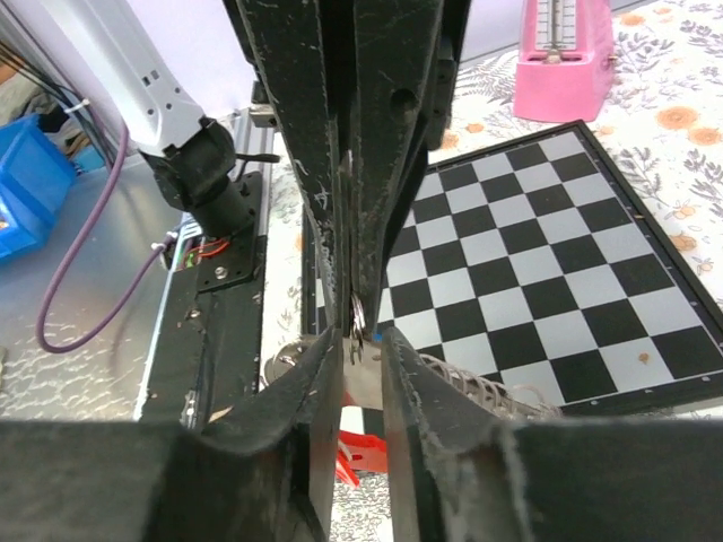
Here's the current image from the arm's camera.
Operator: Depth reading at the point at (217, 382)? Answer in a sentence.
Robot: It's about 0.463 m away.
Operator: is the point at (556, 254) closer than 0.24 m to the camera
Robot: no
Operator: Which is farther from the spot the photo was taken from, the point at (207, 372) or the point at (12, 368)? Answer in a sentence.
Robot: I think the point at (12, 368).
